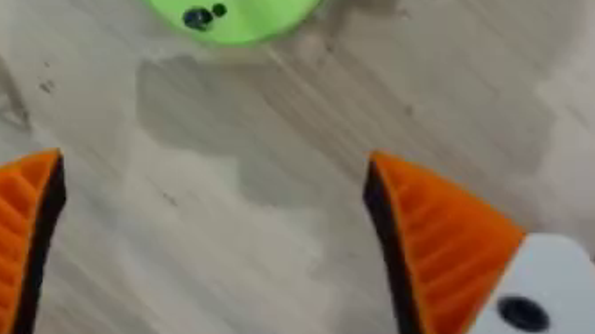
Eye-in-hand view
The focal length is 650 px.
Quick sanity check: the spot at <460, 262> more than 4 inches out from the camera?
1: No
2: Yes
2: Yes
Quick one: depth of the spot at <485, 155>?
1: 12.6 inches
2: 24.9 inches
1: 12.6 inches
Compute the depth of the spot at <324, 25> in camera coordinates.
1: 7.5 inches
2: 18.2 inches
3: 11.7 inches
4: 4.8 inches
3: 11.7 inches
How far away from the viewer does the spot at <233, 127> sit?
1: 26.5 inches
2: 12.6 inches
2: 12.6 inches
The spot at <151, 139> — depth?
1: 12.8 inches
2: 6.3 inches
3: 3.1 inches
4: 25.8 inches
1: 12.8 inches
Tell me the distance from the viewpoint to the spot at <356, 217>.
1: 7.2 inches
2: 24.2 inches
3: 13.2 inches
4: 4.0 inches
3: 13.2 inches
